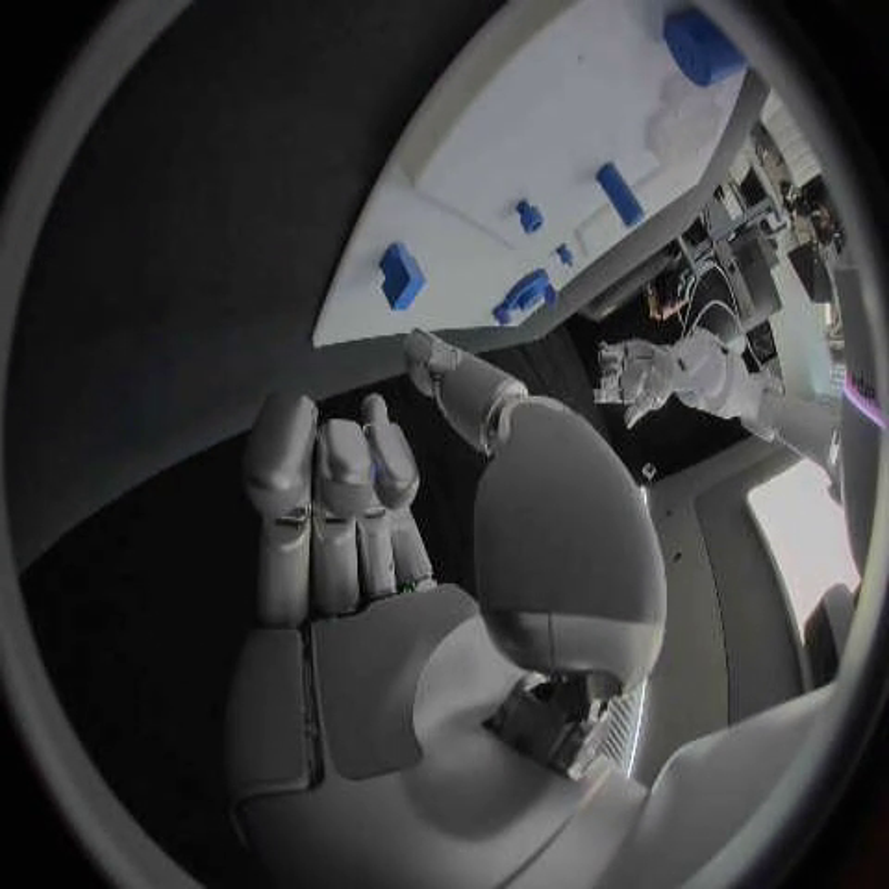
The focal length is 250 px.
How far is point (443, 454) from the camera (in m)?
0.60
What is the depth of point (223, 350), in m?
0.11
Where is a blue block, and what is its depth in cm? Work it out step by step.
Position in the image: (402, 278)
Edge pixels: (387, 250), (412, 302)
Span in the image = sqrt((412 - 387)**2 + (302 - 250)**2) = 58 px
Physical span ~ 2.8 cm
Distance = focal length * physical span / span in the image = 250 * 2.8 / 58 = 12.1 cm
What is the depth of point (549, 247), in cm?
20.5
